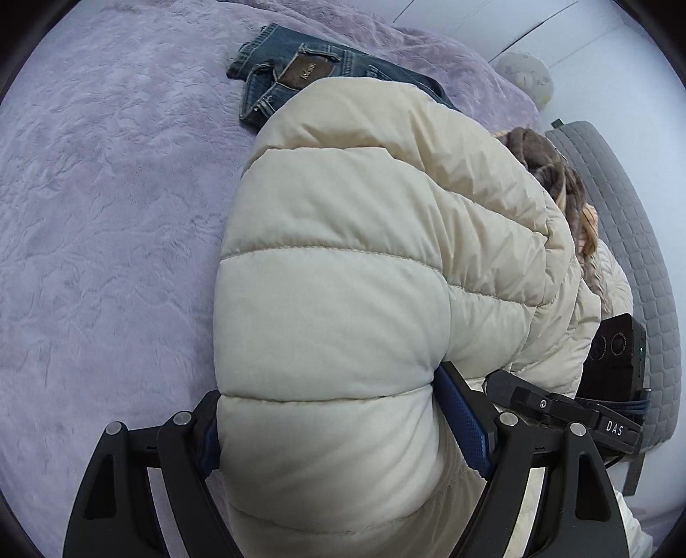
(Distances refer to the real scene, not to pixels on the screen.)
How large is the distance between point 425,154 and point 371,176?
0.033 meters

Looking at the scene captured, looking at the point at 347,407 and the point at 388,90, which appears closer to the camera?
the point at 347,407

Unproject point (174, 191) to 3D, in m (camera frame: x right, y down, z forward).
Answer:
(-0.139, -0.083, 0.171)

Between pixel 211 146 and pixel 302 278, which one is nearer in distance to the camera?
pixel 302 278

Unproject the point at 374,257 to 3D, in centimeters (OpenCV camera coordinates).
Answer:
(0.9, -1.1, 8.1)

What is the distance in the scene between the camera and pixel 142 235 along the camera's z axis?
0.151m

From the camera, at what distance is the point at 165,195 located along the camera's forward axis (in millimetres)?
166

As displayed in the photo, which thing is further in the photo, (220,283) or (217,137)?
(217,137)

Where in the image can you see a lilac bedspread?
(107,257)

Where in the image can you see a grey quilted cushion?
(634, 240)

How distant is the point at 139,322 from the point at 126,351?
0.023m

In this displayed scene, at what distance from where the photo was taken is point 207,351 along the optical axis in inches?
6.40

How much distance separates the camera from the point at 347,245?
0.263 ft

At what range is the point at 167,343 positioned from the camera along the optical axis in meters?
0.148

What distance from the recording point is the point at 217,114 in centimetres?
20.7

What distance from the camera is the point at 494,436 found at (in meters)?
0.063

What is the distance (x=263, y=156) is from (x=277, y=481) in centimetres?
11.6

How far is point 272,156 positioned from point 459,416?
4.65 inches

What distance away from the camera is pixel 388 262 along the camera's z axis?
3.21 inches
